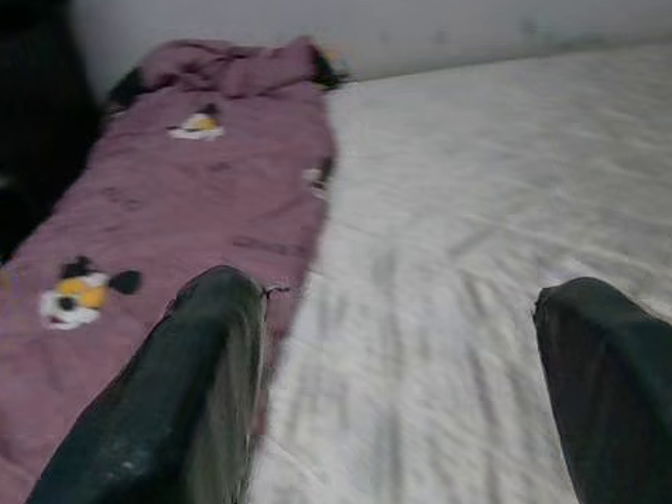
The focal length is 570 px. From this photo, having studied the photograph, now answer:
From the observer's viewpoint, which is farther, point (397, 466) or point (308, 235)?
point (308, 235)

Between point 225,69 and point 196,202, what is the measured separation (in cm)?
47.6

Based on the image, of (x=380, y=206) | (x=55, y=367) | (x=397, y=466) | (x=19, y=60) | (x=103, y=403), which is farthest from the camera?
(x=19, y=60)

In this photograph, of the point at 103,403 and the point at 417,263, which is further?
the point at 417,263

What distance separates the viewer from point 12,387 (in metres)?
0.561

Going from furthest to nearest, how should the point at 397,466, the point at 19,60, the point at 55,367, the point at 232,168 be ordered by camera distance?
the point at 19,60, the point at 232,168, the point at 55,367, the point at 397,466

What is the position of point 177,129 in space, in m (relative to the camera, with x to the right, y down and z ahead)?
(-0.279, -0.215, 1.025)

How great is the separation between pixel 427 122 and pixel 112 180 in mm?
527

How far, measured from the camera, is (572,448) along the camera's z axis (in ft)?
0.289

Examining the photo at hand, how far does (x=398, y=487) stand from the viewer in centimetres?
41.5

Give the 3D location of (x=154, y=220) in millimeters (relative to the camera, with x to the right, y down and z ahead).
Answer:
(-249, -42, 798)

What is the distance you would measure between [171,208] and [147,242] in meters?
0.086

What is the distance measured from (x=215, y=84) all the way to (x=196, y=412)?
1193 millimetres

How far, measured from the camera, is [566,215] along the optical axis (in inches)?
26.82

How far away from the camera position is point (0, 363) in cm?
59.6

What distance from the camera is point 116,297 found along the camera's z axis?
659 millimetres

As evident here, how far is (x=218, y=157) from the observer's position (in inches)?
36.35

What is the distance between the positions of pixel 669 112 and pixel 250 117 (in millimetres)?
689

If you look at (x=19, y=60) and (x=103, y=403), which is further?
(x=19, y=60)

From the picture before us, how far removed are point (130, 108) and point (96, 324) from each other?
68.7cm

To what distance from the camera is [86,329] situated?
62.0 centimetres

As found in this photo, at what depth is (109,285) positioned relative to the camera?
0.681 meters

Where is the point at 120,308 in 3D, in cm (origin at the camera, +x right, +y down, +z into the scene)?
(-23.7, 6.2, 63.8)
